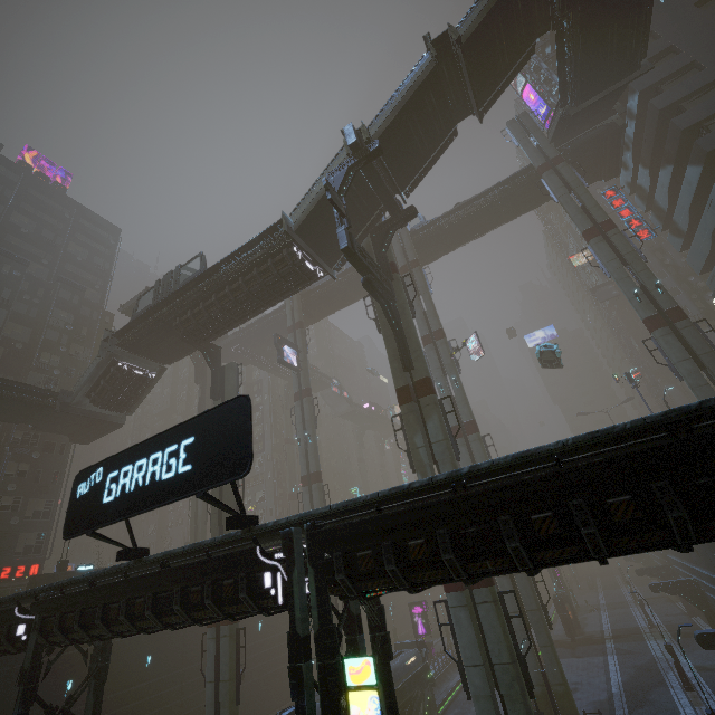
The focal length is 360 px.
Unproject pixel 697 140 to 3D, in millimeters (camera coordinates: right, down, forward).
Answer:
(25380, -16211, 26672)

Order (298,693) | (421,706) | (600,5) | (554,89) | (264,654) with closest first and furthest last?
(298,693) < (600,5) < (421,706) < (264,654) < (554,89)

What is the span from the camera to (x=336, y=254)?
83.4 feet

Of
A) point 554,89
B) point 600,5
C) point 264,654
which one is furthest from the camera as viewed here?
point 554,89

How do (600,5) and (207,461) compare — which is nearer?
(207,461)

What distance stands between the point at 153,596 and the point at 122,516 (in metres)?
3.56

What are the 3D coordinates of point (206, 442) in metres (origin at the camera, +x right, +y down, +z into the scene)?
(-3.79, 2.14, 8.95)

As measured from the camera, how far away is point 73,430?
111 feet

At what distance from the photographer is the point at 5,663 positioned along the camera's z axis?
21.7 metres

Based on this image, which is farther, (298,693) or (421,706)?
(421,706)

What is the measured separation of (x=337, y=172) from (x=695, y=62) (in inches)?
1279

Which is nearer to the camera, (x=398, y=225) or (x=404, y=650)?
(x=398, y=225)

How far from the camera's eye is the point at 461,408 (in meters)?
29.4

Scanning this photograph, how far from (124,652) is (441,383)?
32224 millimetres

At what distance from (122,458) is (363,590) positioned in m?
7.85

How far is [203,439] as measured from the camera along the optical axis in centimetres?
904

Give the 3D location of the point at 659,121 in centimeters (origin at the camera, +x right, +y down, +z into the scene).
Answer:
(2523, -1972, 2984)

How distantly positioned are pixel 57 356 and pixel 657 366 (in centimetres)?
8516

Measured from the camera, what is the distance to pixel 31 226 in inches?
1758

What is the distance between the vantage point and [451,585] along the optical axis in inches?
622

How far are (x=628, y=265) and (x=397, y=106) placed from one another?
20.3 m

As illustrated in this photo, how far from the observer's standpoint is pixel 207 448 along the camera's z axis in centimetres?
885

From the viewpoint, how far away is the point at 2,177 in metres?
43.8
